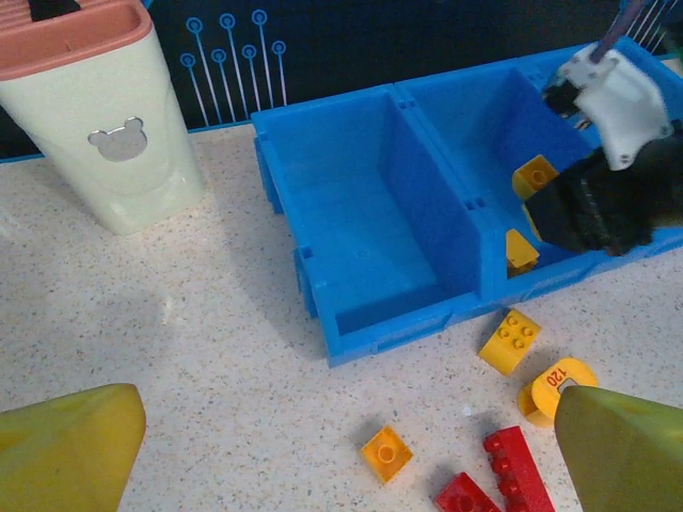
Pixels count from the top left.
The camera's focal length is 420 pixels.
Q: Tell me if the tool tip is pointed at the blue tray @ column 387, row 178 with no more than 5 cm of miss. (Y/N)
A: N
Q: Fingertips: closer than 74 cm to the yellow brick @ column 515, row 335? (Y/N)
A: Y
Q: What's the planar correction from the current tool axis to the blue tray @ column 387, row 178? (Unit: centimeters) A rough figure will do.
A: Right 5 cm, down 7 cm
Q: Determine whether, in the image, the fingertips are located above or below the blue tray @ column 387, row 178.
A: Below
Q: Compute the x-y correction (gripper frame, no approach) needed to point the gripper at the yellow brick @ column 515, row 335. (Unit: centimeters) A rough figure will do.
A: Right 16 cm, down 17 cm
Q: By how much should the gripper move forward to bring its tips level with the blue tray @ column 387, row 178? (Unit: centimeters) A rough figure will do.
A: Roughly 42 cm
